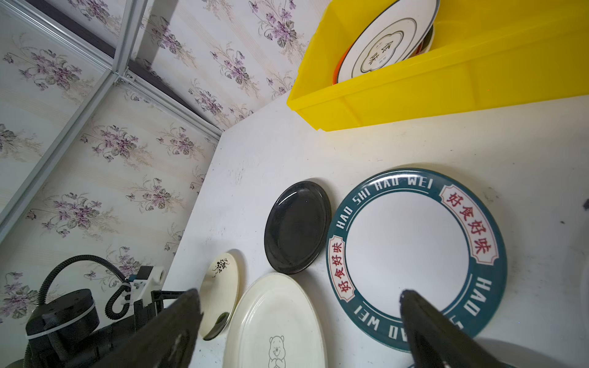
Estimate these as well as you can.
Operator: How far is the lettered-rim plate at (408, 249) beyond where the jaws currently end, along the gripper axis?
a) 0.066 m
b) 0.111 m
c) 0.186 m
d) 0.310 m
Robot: b)
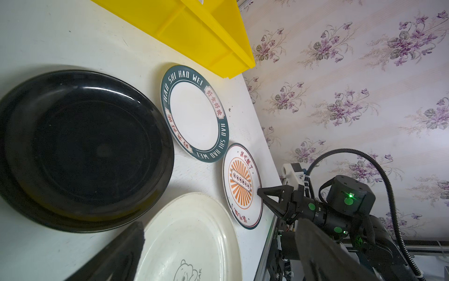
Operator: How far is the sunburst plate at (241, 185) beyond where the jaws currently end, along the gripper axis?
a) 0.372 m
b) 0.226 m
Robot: b)
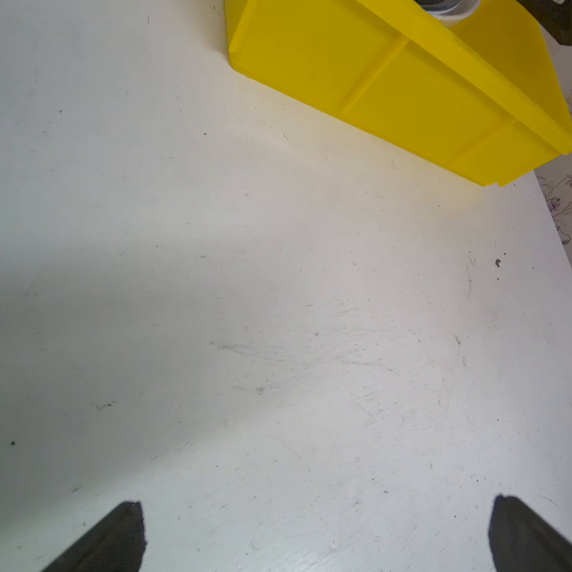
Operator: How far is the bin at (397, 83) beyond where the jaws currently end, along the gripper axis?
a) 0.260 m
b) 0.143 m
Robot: a)
